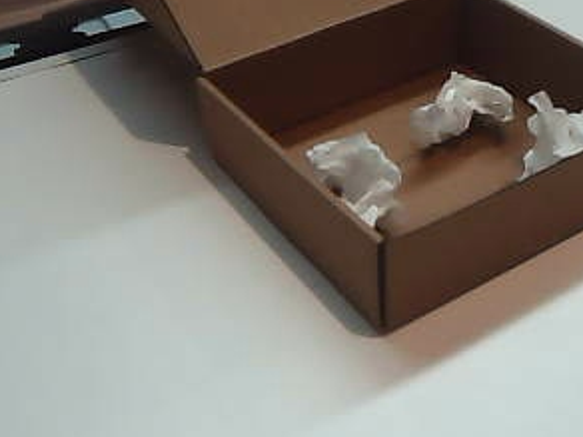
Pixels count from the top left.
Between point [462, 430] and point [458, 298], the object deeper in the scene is point [458, 298].
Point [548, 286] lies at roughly 18.3 inches from the camera.
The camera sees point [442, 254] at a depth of 17.1 inches.
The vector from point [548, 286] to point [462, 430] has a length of 4.1 inches.
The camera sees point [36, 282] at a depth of 19.5 inches.
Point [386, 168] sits 18.4 inches from the camera.
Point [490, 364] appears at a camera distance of 16.9 inches.
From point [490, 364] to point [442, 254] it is 2.3 inches.
